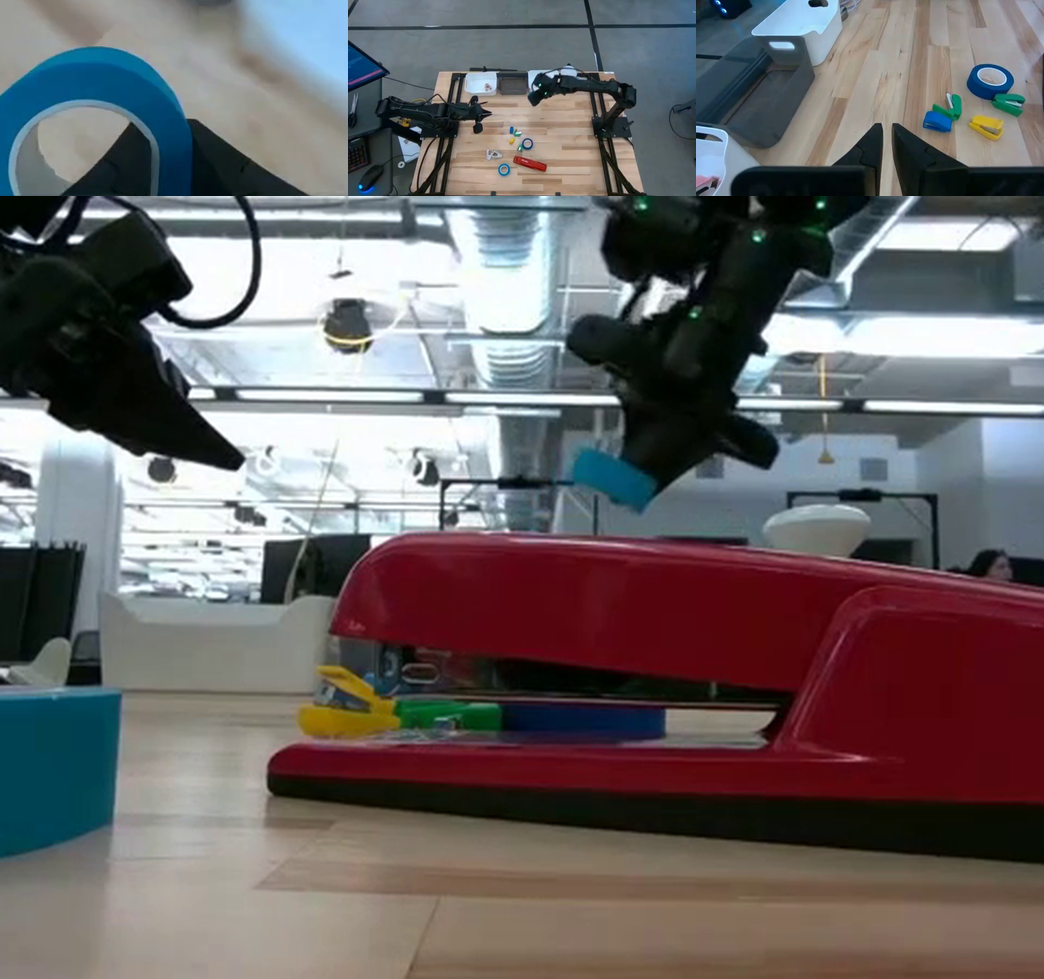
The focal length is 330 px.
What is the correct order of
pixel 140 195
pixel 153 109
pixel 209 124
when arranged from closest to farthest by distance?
pixel 140 195 < pixel 153 109 < pixel 209 124

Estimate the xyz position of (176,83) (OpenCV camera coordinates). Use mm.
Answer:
(1, -12, 260)

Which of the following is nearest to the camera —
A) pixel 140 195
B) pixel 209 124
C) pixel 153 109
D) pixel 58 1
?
pixel 140 195

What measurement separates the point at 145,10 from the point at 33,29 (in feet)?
0.333

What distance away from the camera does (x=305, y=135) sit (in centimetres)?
24.8

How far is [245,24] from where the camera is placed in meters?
0.257

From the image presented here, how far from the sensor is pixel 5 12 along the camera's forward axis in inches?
11.01

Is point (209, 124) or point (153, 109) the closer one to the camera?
point (153, 109)

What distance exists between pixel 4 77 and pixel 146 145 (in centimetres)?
23.9

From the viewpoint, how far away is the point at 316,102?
0.817 ft

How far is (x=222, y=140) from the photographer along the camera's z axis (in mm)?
89

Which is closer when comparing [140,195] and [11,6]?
[140,195]

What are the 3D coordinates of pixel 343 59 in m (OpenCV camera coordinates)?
(0.121, -0.029, 0.249)

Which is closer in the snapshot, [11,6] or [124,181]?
[124,181]

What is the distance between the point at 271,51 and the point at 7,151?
210 mm

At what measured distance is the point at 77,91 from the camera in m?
0.085

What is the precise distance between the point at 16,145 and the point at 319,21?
235 mm

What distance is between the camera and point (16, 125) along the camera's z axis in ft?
0.280

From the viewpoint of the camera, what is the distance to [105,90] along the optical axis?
8.6cm

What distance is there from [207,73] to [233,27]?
41 mm

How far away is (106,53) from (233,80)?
0.569 feet

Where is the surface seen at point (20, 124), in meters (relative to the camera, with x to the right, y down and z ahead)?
(-0.042, 0.007, 0.086)

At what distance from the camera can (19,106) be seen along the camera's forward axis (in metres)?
0.085
